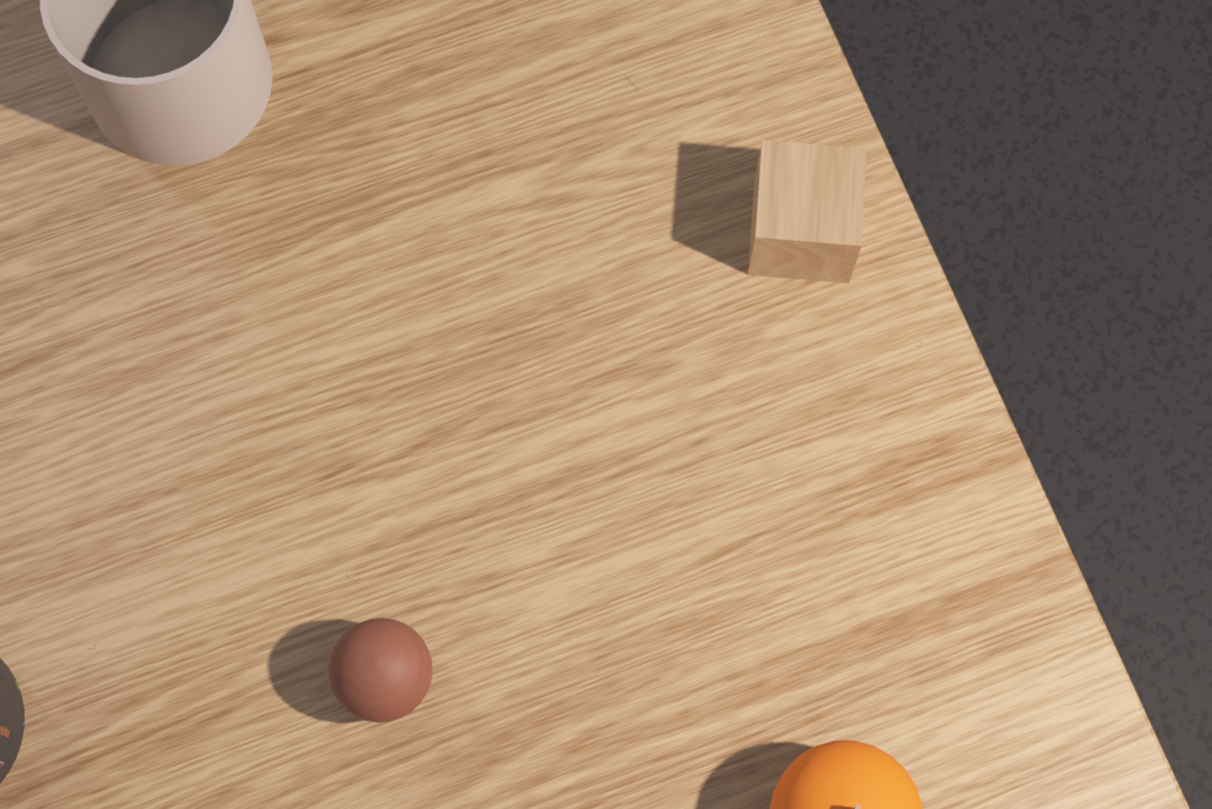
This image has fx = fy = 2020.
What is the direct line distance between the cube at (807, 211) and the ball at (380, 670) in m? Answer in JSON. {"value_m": 0.263}
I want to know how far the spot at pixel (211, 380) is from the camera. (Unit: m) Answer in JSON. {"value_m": 0.884}
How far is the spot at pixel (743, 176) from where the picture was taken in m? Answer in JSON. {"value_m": 0.914}
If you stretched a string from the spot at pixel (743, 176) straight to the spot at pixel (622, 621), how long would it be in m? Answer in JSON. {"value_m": 0.211}
